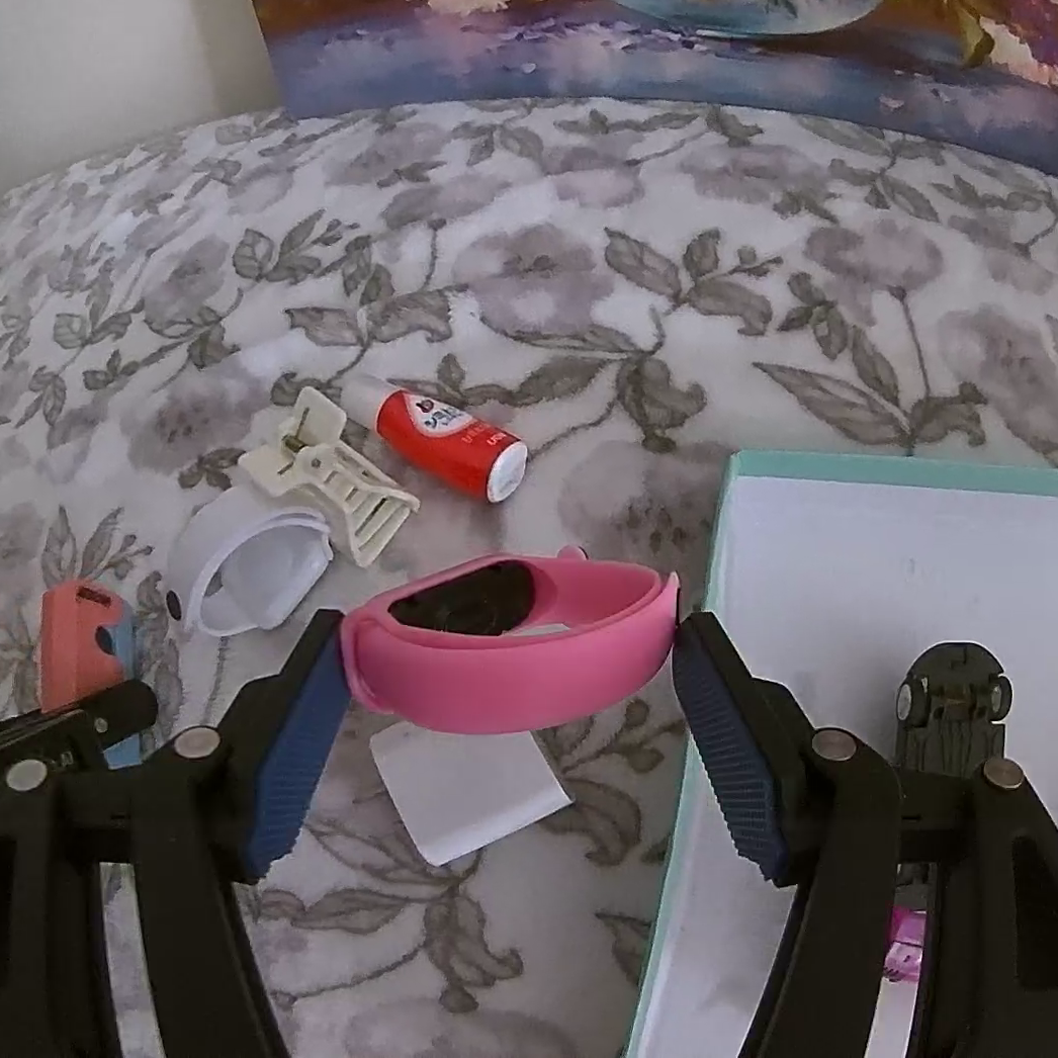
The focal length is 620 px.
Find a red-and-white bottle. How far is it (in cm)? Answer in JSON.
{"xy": [452, 440], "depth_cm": 20.5}
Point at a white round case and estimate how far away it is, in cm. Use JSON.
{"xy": [255, 563], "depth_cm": 20.7}
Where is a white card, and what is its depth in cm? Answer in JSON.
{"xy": [466, 785], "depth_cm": 14.6}
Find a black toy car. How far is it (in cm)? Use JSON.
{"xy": [951, 703], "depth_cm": 12.8}
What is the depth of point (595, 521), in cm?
20.4
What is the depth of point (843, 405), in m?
0.205
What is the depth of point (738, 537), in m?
0.188
